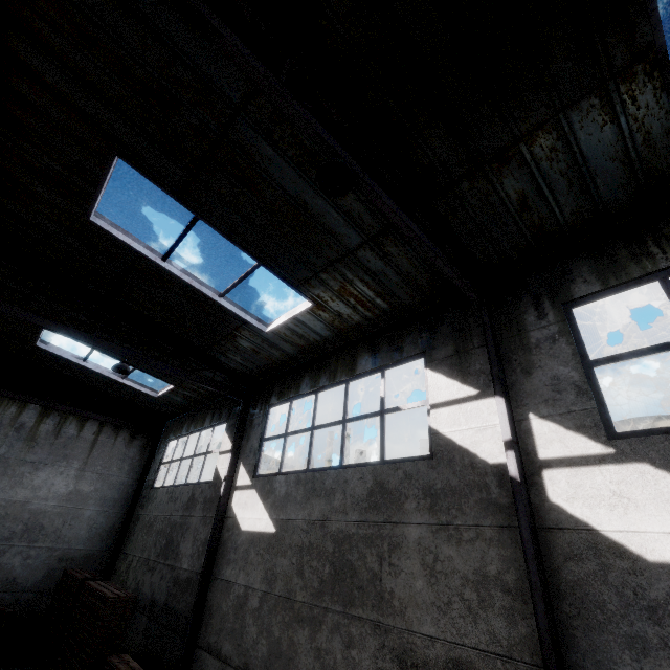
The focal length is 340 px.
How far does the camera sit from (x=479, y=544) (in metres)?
4.58

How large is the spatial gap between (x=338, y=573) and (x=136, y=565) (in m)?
10.2

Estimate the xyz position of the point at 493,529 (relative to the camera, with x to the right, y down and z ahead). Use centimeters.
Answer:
(215, 263, 454)

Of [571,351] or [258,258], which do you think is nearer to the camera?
[571,351]

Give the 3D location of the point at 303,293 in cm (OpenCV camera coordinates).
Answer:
(-71, -91, 740)

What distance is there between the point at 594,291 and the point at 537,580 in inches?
154

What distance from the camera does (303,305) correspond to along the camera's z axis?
7.93 metres

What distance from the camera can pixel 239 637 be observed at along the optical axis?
277 inches

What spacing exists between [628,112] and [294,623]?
929cm

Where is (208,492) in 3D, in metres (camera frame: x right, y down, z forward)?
(-3.97, 4.96, 10.54)

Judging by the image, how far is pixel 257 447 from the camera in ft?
31.7

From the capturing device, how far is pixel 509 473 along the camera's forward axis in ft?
14.7

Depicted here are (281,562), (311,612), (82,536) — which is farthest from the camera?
(82,536)

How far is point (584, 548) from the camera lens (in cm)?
382

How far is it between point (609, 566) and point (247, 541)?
287 inches

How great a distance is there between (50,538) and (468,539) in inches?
610

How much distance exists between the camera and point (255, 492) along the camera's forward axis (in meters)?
8.76

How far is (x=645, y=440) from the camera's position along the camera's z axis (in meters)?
3.84

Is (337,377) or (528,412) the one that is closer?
(528,412)

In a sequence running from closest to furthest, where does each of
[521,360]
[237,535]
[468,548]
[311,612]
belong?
[468,548], [521,360], [311,612], [237,535]

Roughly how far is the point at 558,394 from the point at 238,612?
790 centimetres

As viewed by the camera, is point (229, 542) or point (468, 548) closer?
point (468, 548)

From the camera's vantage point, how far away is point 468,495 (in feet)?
16.3
